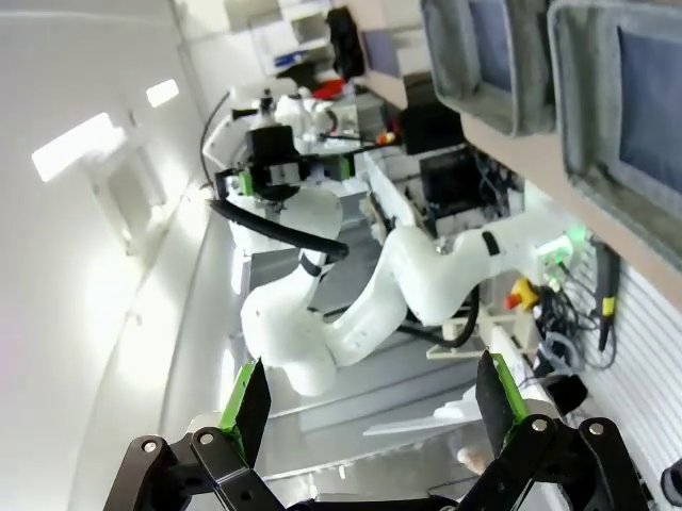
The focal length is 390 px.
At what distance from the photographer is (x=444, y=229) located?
127.89 inches

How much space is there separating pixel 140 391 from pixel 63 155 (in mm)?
1576

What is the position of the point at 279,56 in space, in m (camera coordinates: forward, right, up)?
(5.568, -0.931, 3.307)

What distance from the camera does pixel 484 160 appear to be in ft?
8.597

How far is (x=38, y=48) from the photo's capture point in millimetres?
1717

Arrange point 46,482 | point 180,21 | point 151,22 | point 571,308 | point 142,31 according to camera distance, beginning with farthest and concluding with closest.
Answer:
point 180,21 → point 151,22 → point 142,31 → point 46,482 → point 571,308

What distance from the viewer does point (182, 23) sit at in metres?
4.910

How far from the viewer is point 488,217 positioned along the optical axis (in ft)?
9.826

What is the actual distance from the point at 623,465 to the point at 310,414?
3715 millimetres

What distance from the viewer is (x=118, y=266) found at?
7.791 ft

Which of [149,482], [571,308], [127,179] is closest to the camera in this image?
[149,482]

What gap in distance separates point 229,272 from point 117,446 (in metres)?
2.927

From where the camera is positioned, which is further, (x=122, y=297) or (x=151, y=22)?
(x=151, y=22)

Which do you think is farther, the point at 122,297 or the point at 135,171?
the point at 135,171

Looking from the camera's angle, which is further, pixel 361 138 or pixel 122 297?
pixel 122 297

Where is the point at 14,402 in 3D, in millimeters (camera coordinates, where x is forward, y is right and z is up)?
(1193, -1405, -598)

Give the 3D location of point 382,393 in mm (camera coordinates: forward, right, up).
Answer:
(3491, 404, -1190)

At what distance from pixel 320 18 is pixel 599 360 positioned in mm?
6301

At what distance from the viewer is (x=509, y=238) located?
77.2 centimetres

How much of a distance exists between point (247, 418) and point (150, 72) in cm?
455.5

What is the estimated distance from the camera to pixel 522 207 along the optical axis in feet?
7.549

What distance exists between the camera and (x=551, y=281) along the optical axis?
30.90 inches

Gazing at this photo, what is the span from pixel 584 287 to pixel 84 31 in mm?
3626
